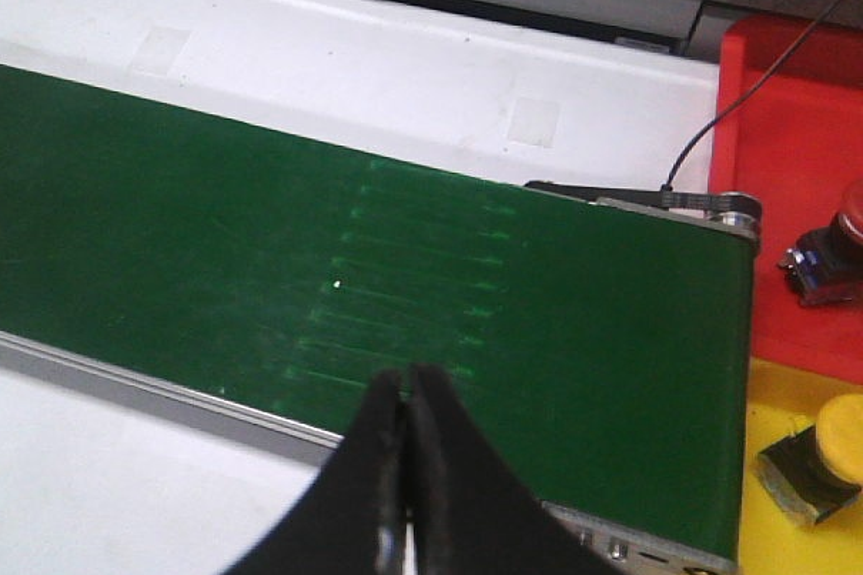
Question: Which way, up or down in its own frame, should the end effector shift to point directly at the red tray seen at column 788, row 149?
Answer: Move down.

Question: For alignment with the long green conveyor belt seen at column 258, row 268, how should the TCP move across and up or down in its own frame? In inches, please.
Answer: Shift 2.8 in left and 2.5 in down.

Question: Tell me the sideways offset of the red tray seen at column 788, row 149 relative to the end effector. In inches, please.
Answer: I'd say 9.5 in right.

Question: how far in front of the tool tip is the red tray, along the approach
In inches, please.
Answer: I'd say 13.1 in.

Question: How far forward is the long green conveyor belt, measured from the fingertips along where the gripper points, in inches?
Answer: 8.3 in from the fingertips.

